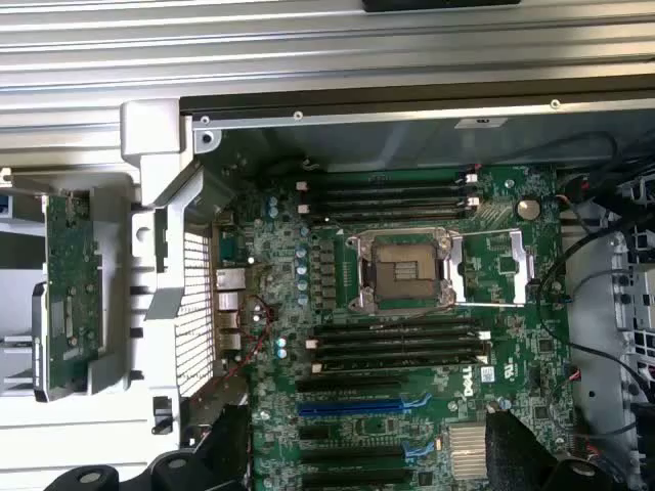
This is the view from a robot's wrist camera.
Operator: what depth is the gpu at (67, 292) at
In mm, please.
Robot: Its depth is about 315 millimetres.
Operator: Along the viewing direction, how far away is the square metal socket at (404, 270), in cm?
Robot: The camera is 35.6 centimetres from the square metal socket at (404, 270).
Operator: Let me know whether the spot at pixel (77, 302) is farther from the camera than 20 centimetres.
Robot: yep
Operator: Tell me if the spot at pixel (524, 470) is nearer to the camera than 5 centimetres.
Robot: nope
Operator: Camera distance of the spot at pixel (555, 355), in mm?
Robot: Its depth is about 350 millimetres.
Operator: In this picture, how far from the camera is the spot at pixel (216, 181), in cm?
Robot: Somewhere near 25.9 centimetres.
